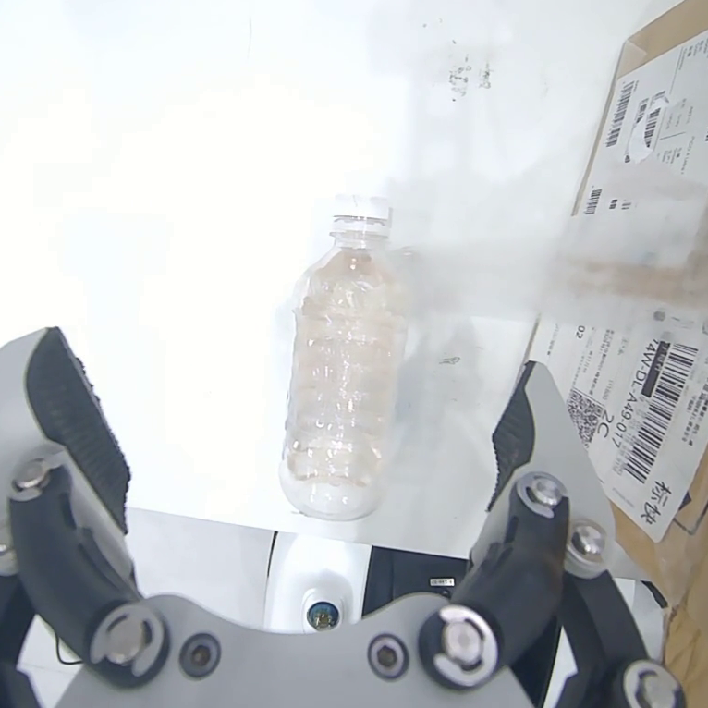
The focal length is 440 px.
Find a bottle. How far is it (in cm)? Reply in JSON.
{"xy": [348, 341], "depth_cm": 22.7}
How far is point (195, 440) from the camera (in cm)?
31.4
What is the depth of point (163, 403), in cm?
30.8
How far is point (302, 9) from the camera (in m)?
0.240
